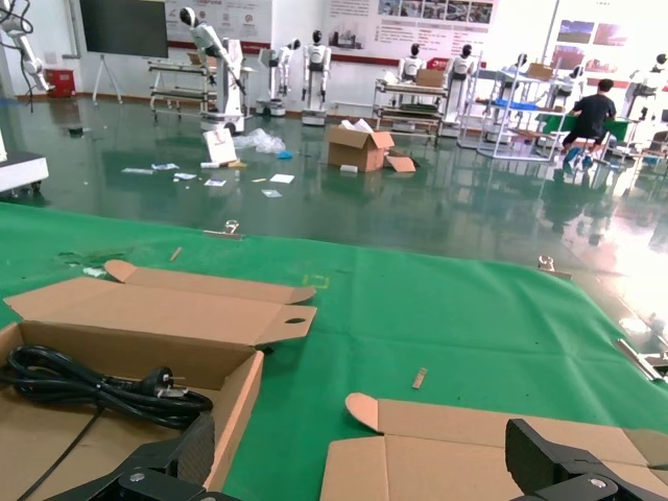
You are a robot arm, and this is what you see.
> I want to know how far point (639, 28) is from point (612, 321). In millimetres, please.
5730
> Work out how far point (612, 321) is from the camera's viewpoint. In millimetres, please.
572
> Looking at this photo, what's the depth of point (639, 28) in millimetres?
4616
